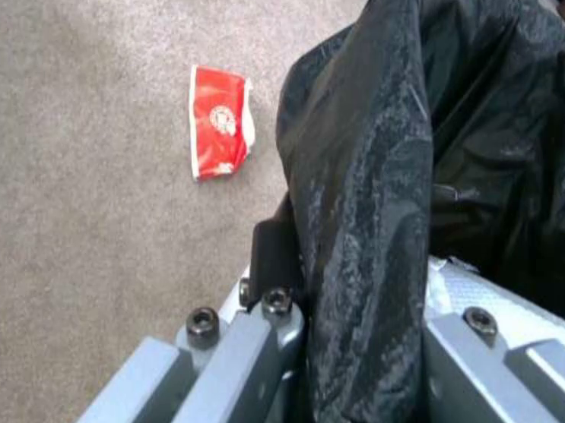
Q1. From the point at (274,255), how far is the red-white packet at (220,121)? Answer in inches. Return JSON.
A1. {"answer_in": 19.2}

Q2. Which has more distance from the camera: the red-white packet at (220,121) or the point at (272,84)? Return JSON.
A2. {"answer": "point at (272,84)"}

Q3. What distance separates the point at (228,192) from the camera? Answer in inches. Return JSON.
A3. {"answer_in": 22.0}

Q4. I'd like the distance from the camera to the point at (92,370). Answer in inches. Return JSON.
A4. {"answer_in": 14.9}

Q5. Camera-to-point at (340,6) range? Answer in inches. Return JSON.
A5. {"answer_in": 38.6}

